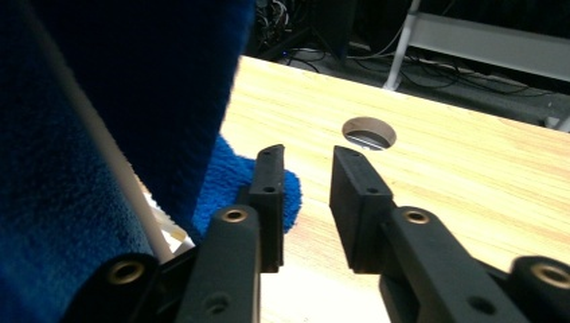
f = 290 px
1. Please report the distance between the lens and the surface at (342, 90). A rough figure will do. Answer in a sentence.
The distance between the lens and the surface at (342, 90) is 33 centimetres.
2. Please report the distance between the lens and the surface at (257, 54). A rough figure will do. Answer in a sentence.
The distance between the lens and the surface at (257, 54) is 151 centimetres.
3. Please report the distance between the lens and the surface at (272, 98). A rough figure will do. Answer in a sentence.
The distance between the lens and the surface at (272, 98) is 31 centimetres.
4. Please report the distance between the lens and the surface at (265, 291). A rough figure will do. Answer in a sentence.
The distance between the lens and the surface at (265, 291) is 17 centimetres.
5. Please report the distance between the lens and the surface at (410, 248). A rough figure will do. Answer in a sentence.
The distance between the lens and the surface at (410, 248) is 6 centimetres.
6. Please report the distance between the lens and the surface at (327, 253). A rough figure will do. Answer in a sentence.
The distance between the lens and the surface at (327, 253) is 19 centimetres.
